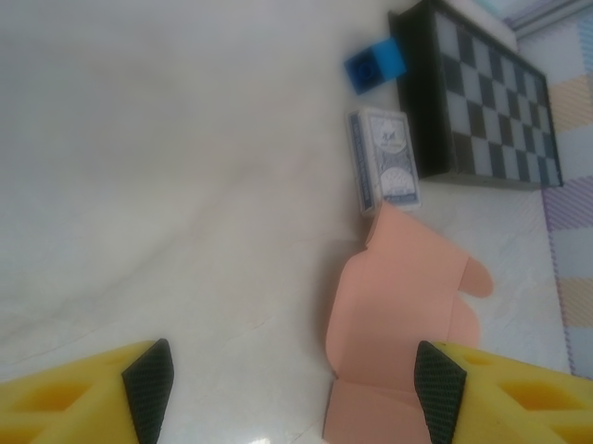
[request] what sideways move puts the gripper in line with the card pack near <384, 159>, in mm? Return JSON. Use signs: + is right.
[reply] {"right_mm": 78}
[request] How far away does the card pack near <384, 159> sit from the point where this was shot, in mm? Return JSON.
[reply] {"result_mm": 305}
